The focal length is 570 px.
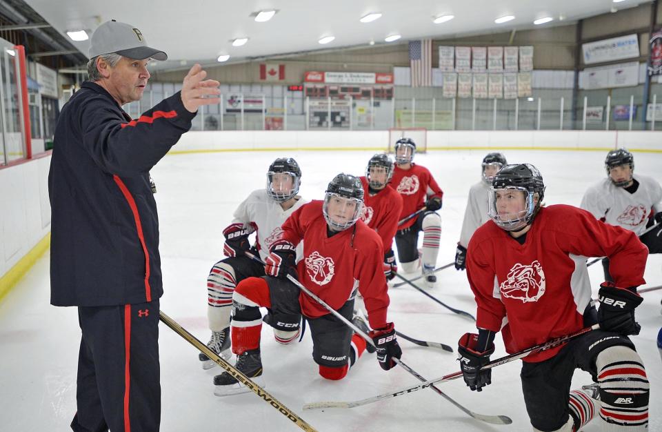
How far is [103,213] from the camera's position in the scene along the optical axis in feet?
4.61

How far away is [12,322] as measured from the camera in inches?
127

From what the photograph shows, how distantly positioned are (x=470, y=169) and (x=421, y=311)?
836 centimetres

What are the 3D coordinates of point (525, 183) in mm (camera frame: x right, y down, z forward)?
(657, -109, 1918)

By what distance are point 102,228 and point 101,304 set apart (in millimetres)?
194

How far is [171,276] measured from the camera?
417cm

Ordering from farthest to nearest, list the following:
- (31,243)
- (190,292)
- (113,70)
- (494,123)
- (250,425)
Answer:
(494,123) → (31,243) → (190,292) → (250,425) → (113,70)

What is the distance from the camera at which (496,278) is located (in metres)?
1.99

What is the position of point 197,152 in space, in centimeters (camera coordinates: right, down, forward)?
(-369, -174, 1566)

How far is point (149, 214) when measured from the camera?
1.48m

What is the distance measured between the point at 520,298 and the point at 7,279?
134 inches

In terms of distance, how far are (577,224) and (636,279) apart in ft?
0.80

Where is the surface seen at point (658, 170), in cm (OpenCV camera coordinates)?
(608, -84, 1051)

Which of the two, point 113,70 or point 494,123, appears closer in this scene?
point 113,70

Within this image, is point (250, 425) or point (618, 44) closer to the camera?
point (250, 425)

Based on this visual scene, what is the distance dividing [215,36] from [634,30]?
1441 cm

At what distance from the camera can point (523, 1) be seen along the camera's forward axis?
575 inches

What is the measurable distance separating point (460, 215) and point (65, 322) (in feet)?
15.0

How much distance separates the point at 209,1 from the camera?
8438 millimetres

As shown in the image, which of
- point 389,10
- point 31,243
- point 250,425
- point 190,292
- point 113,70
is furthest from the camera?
point 389,10

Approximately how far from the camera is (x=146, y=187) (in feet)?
4.85

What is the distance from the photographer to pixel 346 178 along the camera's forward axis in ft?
8.36

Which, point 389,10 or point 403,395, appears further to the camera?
point 389,10
